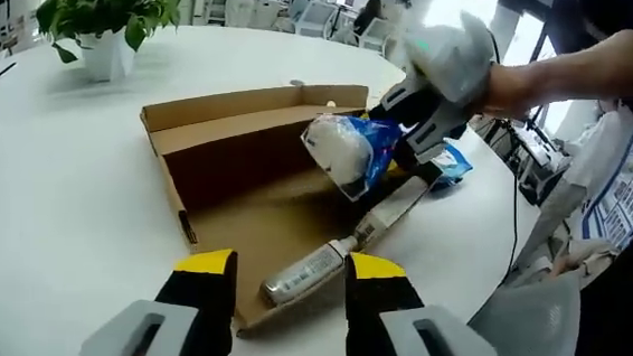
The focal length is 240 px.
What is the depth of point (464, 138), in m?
0.615
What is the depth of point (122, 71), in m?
0.429
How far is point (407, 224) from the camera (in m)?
0.298
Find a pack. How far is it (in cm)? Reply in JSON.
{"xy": [348, 150], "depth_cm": 21.0}
